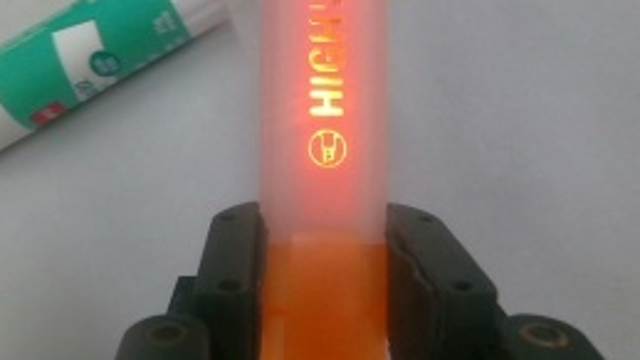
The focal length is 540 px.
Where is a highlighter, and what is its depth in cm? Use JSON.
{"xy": [322, 70], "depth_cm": 8.2}
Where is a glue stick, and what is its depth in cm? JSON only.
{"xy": [127, 23], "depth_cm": 14.9}
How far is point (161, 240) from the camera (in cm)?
16.0
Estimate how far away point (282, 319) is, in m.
0.079
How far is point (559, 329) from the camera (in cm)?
6.9
